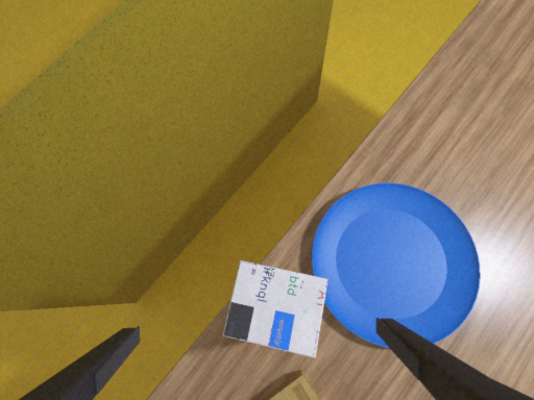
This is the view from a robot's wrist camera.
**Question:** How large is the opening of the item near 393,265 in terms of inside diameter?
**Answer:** ~204 mm

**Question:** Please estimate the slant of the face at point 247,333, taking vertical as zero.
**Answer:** ~90°

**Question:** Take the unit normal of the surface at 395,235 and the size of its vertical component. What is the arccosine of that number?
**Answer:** ~0°

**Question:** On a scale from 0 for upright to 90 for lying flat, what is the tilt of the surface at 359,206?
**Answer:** ~69°

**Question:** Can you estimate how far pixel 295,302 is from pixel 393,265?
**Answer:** ~224 mm

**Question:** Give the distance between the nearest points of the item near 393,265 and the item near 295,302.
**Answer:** ~5 mm

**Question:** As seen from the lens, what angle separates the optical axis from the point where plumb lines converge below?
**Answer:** ~16°

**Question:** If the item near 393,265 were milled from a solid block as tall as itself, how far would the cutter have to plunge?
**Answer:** ~16 mm

